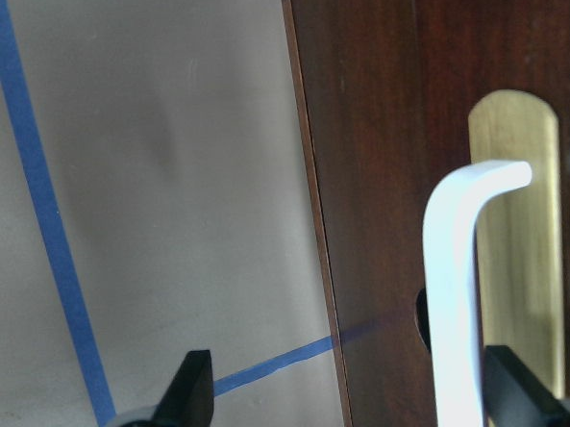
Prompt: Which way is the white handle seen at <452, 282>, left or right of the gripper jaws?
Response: right

